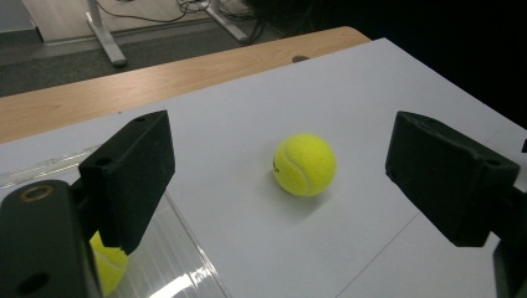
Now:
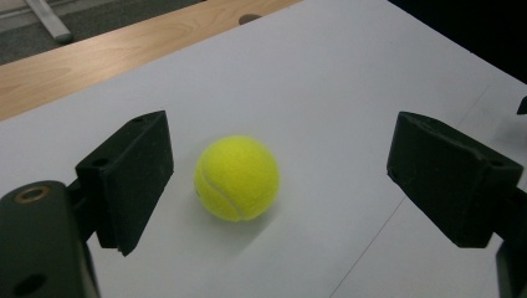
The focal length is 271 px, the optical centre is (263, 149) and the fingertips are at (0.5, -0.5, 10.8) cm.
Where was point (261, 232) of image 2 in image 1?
[315, 211]
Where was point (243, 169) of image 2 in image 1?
[316, 152]
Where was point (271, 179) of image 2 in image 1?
[333, 164]
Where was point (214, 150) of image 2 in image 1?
[293, 139]
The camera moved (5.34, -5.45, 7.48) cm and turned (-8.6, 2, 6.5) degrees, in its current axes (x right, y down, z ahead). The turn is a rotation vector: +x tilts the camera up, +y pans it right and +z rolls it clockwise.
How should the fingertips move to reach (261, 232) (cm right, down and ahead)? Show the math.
Match in image 1: (315, 211)
Lens distortion: small
With the camera's turn undone = (315, 211) rotated by (8.6, -2, -6.5) degrees = (308, 164)
Shift in y = 164 - 232 = -68 px
Pixels from centre = 164 - 149 = 15 px
Depth = (focal length * move down - pixels from centre * move ahead) / shift = (271 * (-5.45) - 15 * 7.48) / (-68) = (-1476.95 - 112.2) / (-68) = -1589.15 / (-68) = 23.4 cm
Right of the camera = (x - centre x) * depth / focal length = (261 - 263) * 23.4 / 271 = -0.2 cm
Down from the camera = (y - centre y) * depth / focal length = (232 - 149) * 23.4 / 271 = 7.2 cm
Offset = (right, down, depth) - fingertips = (-0.2, 7.2, 23.4) - (0.5, -0.5, 10.8) = (-0.7, 7.7, 12.6) cm
Between the fingers? no
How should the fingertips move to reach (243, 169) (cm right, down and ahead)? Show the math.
Match in image 1: (316, 152)
Lens distortion: small
With the camera's turn undone = (316, 152) rotated by (8.6, -2, -6.5) degrees = (304, 106)
Shift in y = 106 - 169 = -63 px
Pixels from centre = 106 - 149 = -43 px
Depth = (focal length * move down - pixels from centre * move ahead) / shift = (271 * (-5.45) - (-43) * 7.48) / (-63) = (-1476.95 - (-321.64)) / (-63) = -1155.31 / (-63) = 18.3 cm
Right of the camera = (x - centre x) * depth / focal length = (243 - 263) * 18.3 / 271 = -1.4 cm
Down from the camera = (y - centre y) * depth / focal length = (169 - 149) * 18.3 / 271 = 1.4 cm
Offset = (right, down, depth) - fingertips = (-1.4, 1.4, 18.3) - (0.5, -0.5, 10.8) = (-1.9, 1.9, 7.5) cm
Between the fingers? no
